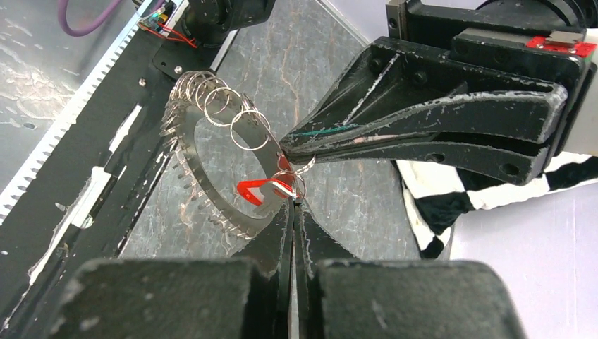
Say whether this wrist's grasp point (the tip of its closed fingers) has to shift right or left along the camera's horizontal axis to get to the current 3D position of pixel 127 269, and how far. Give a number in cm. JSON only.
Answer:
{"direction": "left", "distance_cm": 1.7}

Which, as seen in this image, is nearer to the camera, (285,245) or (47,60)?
(285,245)

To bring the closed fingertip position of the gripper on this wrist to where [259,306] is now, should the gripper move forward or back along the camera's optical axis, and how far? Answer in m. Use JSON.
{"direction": "back", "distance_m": 0.107}

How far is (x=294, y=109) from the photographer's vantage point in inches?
21.78

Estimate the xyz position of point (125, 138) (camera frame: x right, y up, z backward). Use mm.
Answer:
(-222, 42, -391)

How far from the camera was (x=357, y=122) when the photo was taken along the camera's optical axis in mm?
161

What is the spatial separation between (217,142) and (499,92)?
0.40 metres

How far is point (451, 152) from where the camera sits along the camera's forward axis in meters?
0.15

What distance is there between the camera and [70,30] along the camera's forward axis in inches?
14.31

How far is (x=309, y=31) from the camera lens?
600 mm

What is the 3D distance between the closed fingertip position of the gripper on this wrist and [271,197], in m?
0.02

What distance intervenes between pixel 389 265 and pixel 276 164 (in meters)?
0.14

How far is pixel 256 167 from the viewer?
1.621 ft

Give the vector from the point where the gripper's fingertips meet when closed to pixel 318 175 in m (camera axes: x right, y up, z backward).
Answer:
(0.040, 0.007, -0.415)

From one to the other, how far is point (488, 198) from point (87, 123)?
0.69 metres

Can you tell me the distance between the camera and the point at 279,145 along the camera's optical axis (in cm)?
16.9

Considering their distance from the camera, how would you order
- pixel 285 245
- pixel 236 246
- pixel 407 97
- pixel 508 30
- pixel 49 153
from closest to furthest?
pixel 285 245, pixel 508 30, pixel 407 97, pixel 49 153, pixel 236 246

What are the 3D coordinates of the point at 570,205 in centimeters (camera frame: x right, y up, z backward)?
(59.4, -7.7, -65.7)

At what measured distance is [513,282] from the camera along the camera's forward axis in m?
0.67

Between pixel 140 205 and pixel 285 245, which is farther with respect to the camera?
pixel 140 205

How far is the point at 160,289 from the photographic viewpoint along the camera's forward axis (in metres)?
0.03

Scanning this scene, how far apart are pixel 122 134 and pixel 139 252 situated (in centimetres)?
15.2

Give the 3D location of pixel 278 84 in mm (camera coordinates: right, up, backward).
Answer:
(-34, 152, -540)

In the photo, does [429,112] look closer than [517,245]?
Yes

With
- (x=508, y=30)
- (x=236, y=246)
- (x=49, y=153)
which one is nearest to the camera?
(x=508, y=30)

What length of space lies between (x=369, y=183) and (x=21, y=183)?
54.8cm

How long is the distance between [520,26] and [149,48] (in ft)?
1.42
